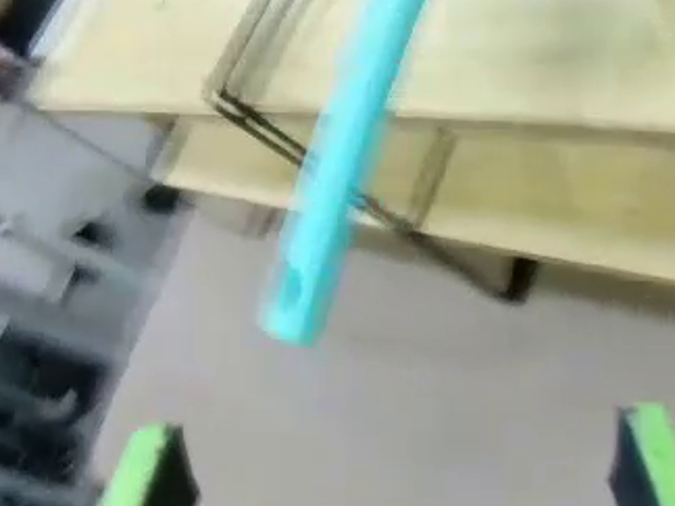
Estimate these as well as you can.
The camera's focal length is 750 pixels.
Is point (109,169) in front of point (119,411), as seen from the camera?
No
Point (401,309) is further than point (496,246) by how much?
Roughly 25.2 centimeters
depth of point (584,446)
Roughly 57.6 centimeters
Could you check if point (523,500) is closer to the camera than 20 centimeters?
No
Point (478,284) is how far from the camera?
Roughly 64.7 centimeters
